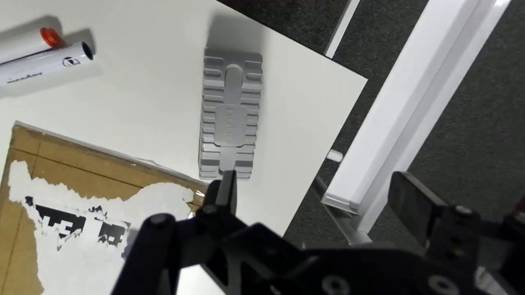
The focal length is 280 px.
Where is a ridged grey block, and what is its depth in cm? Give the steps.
Pixel: (232, 80)
Edges: (201, 113), (258, 116)
Size in pixels = sqrt((258 - 201)**2 + (116 - 113)**2) = 57 px
Real size ~ 5.3 cm
Depth = focal length * real size / size in pixels = 280 * 5.3 / 57 = 26.0 cm
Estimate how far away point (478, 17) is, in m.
0.374
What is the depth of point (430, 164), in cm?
132.0
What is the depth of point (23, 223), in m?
0.323
